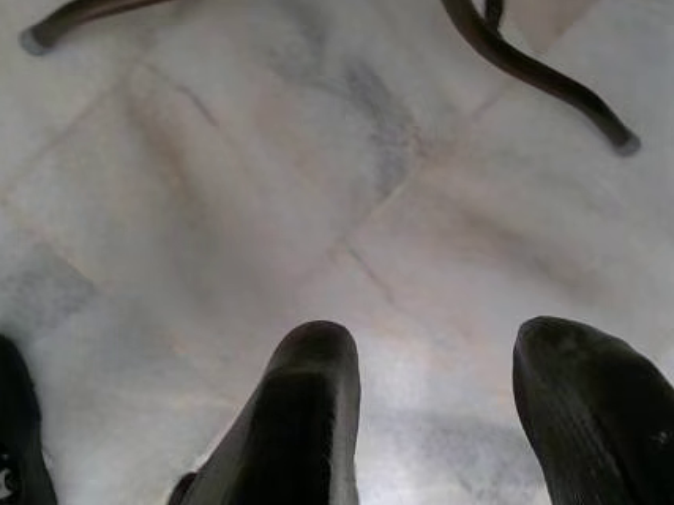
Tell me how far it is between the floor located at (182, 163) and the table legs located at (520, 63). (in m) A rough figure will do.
Approx. 0.35 meters
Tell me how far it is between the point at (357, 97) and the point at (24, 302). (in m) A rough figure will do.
Approx. 0.40 meters
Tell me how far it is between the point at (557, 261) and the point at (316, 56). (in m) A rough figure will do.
Approx. 0.34 meters
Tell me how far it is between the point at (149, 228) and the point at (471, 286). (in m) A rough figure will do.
Approx. 0.34 meters
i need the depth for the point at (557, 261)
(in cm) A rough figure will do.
Approx. 68 centimeters
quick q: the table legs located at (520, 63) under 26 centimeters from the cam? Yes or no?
No
